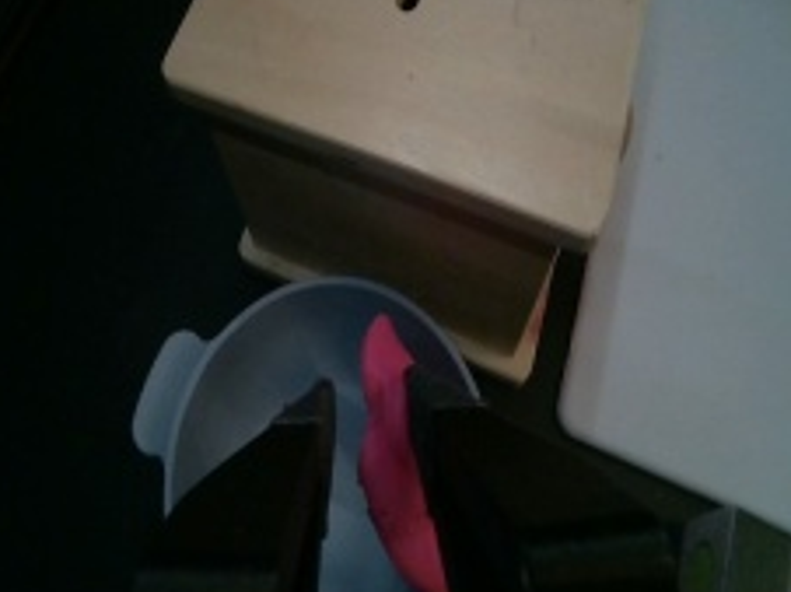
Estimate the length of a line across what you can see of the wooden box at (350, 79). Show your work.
Physical size ~ 15.5 cm
Opposite edges: (171, 49), (623, 126)
Size in the image = sqrt((623 - 171)**2 + (126 - 49)**2) = 459 px
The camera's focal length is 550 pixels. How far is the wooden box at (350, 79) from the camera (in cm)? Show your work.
Depth = focal length * physical size / size in the image = 550 * 15.5 / 459 = 18.6 cm
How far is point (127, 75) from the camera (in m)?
0.323
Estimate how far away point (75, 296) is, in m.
0.283
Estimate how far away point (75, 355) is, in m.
0.273
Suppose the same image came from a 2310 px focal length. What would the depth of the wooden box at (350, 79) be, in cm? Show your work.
Depth = focal length * physical size / size in the image = 2310 * 15.5 / 459 = 78.0 cm
